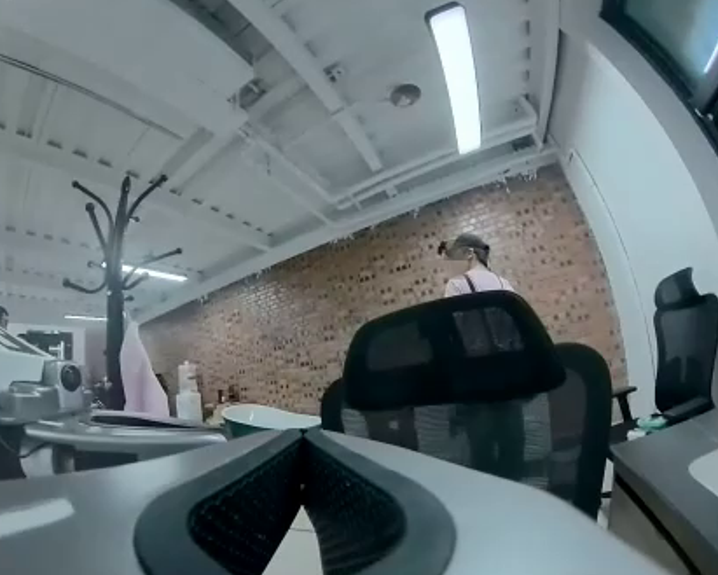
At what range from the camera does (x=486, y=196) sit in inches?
98.24

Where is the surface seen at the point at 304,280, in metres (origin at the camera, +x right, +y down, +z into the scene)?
(-0.656, -0.091, 3.161)

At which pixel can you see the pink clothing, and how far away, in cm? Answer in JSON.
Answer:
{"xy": [137, 380], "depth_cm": 39.5}

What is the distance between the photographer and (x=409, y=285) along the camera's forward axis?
265.5 centimetres

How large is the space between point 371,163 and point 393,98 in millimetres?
809

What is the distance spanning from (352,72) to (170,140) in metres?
1.482

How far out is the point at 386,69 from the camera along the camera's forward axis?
1622mm

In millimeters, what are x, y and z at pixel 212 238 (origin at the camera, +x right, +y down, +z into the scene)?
(-1957, -697, 3184)

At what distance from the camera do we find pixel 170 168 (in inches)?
75.37

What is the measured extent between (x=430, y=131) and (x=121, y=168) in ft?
9.207

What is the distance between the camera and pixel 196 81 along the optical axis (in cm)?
105.0

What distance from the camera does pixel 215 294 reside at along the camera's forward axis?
3826mm

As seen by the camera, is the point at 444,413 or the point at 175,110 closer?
the point at 444,413

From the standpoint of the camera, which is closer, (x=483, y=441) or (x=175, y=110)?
(x=483, y=441)

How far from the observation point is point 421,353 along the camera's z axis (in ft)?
1.416

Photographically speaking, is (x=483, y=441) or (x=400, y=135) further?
(x=400, y=135)

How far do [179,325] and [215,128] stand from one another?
4124 millimetres

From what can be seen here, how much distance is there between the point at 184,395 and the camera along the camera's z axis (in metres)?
3.173
